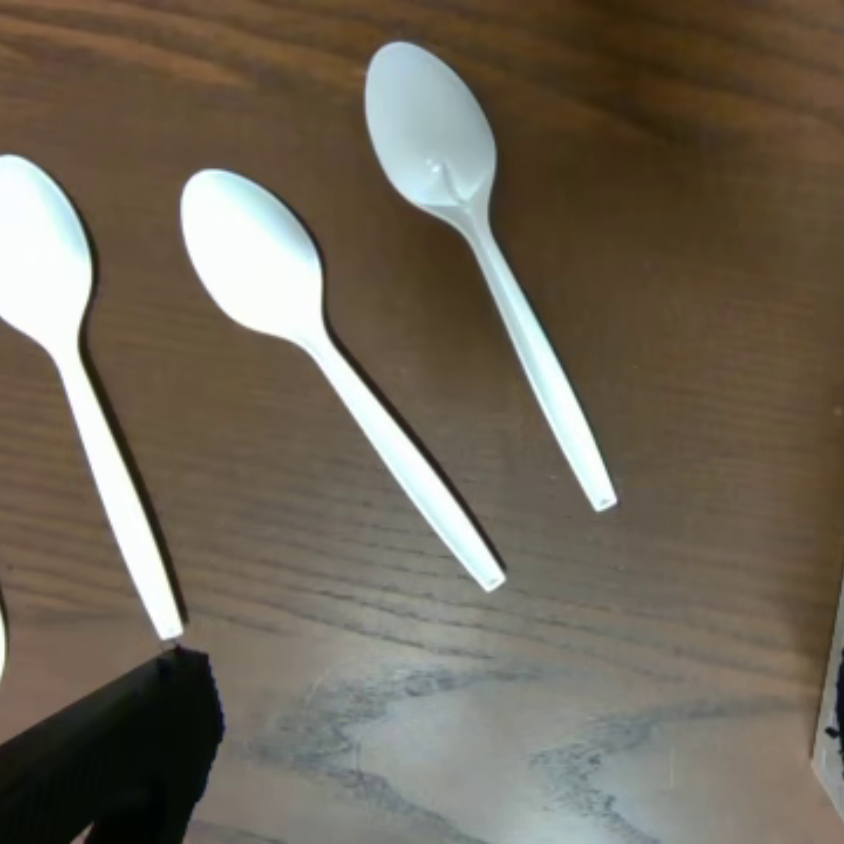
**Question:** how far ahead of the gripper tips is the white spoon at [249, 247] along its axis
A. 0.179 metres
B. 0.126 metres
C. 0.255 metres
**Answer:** A

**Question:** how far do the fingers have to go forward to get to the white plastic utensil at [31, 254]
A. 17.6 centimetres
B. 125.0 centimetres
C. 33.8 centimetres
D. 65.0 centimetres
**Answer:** A

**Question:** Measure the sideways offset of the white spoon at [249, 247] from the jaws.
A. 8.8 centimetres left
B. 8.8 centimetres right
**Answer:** A

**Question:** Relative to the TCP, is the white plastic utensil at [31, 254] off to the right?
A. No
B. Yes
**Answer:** A

